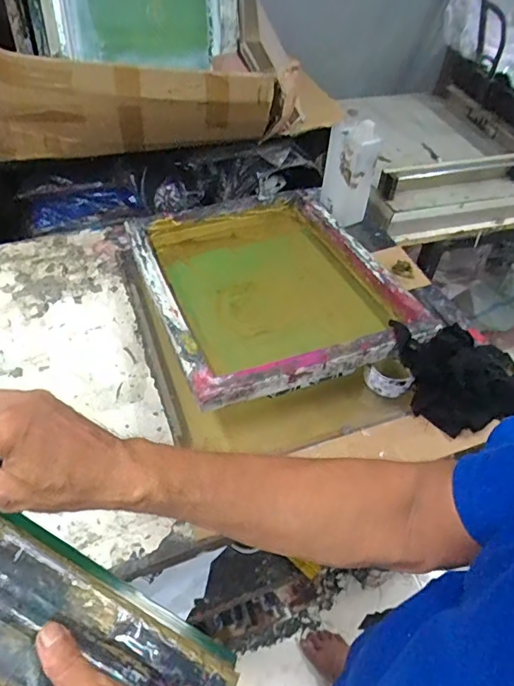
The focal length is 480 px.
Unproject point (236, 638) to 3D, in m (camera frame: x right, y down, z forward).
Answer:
(-0.050, 0.735, 1.203)

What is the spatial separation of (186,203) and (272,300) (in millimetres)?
474

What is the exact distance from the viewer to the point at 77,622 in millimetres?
339

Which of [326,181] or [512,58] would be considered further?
[512,58]

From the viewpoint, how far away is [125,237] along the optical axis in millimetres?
984

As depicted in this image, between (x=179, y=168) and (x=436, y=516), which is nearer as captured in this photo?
(x=436, y=516)

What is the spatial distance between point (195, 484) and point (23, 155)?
0.920m

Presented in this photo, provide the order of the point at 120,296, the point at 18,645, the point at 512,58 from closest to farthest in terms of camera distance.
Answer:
1. the point at 18,645
2. the point at 120,296
3. the point at 512,58

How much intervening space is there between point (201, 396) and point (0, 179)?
83.5 cm

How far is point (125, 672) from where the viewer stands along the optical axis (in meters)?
0.339

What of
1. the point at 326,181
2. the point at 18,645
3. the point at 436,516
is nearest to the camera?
the point at 18,645

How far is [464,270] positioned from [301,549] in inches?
60.40

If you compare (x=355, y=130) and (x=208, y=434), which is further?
(x=355, y=130)

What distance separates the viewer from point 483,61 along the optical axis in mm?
1276

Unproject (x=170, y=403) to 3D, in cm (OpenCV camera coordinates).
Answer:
(-13.6, 9.5, 76.1)

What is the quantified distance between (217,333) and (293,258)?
0.233 meters

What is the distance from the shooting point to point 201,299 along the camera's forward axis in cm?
84.7

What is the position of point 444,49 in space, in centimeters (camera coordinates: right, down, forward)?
(53.2, -83.2, 137.1)

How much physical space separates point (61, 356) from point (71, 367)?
33 mm

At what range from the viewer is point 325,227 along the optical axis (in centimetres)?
97.6

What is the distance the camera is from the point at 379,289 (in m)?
0.854

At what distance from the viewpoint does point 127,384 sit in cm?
77.3

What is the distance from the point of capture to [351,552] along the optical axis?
36.0 cm
